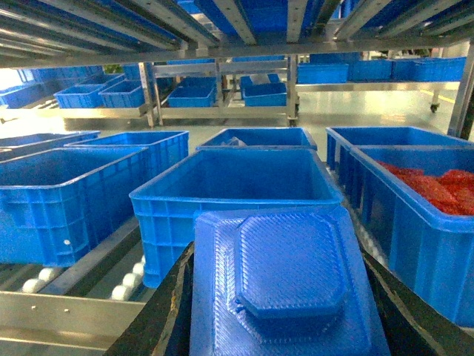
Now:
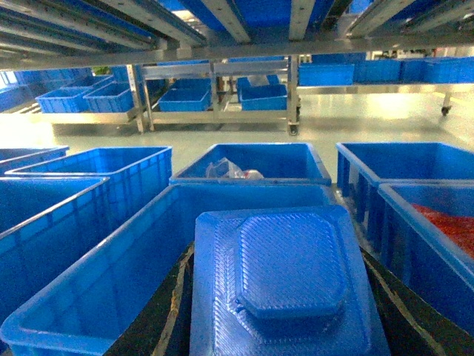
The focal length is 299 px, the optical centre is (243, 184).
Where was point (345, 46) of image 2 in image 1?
[332, 48]
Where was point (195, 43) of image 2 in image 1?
[211, 44]
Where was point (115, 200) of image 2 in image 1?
[151, 166]
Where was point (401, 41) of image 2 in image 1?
[375, 44]
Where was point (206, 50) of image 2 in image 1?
[220, 50]
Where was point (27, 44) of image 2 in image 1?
[80, 45]
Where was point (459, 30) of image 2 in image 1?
[420, 36]
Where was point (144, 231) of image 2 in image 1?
[184, 174]
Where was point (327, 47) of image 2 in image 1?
[319, 48]
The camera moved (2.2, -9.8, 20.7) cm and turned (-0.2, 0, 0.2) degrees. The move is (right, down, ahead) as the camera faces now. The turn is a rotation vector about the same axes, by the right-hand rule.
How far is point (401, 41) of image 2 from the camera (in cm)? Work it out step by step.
Same point in image 1: (375, 44)
Lens distortion: small
Without the rotation = (375, 44) rotated by (0.2, 0, -0.2) degrees = (375, 42)
Parallax in x = 375 - 401 = -26 px
Pixels from centre = 375 - 243 = 132 px
Depth = (focal length × move right - pixels from centre × move ahead) / parallax = (299 × 2.2 - 132 × 20.7) / (-26) = (657.8 - 2732.4) / (-26) = -2074.6 / (-26) = 79.8 cm
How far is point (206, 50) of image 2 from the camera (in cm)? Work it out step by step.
Same point in image 1: (220, 50)
Lens distortion: small
Without the rotation = (220, 50) rotated by (0.2, 0, -0.2) degrees = (219, 49)
Parallax in x = 219 - 206 = 13 px
Pixels from centre = 219 - 243 = -24 px
Depth = (focal length × move right - pixels from centre × move ahead) / parallax = (299 × 2.2 - (-24) × 20.7) / 13 = (657.8 - (-496.8)) / 13 = 1154.6 / 13 = 88.8 cm
